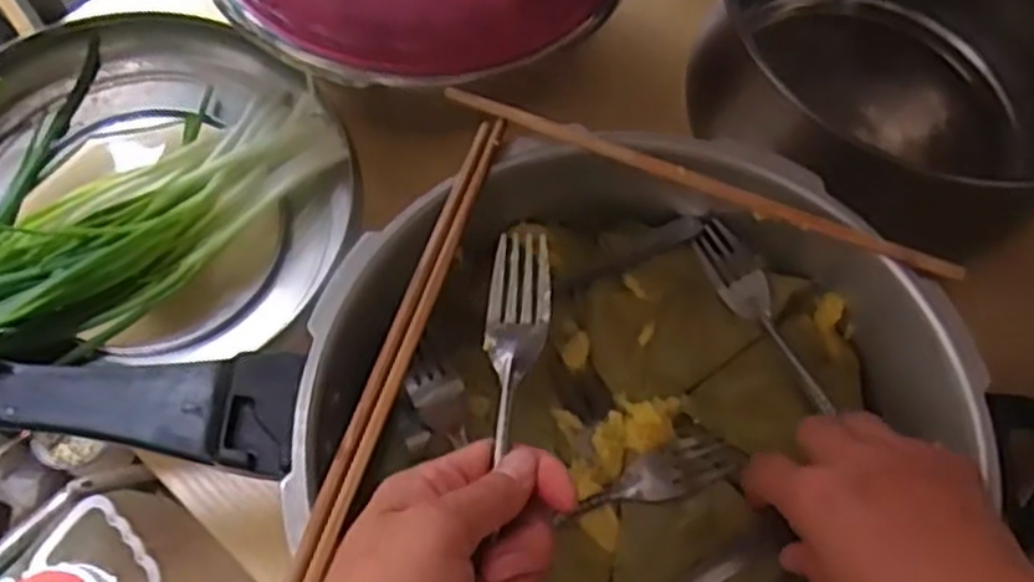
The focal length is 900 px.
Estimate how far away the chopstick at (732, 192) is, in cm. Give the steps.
Endpoints: (448, 88), (961, 277)
Physical span ≈ 24.0 cm
Span in the image = √((961 − 448)² + (277 − 88)²) = 547 px
Depth = focal length × physical span / span in the image = 900 × 24.0 / 547 = 39.5 cm
